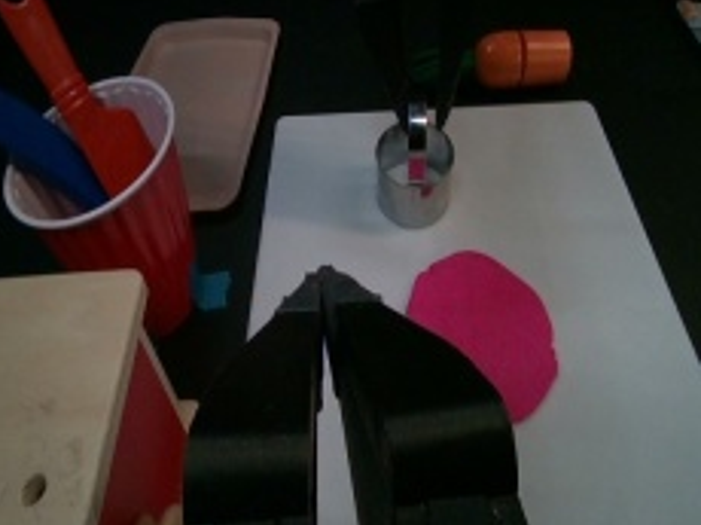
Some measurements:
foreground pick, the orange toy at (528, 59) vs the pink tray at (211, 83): The orange toy.
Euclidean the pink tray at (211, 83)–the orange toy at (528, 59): 27.6 cm.
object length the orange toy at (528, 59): 7.2 cm.
